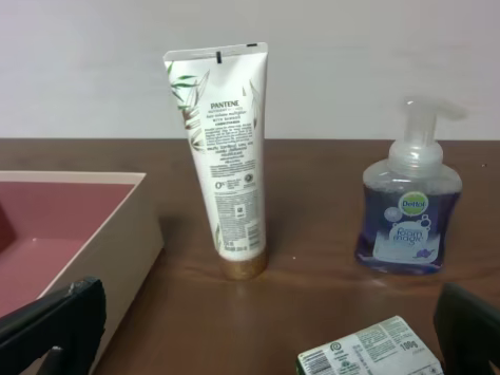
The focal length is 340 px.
1. Which of the two gets the smaller horizontal pixel coordinate, the white Pantene tube or the Dettol foam pump bottle at [408, 210]?
the white Pantene tube
2. Suppose the Dettol foam pump bottle at [408, 210] gets flicked horizontally so it leaves the picture as soon as possible. Does it go right or left?
right
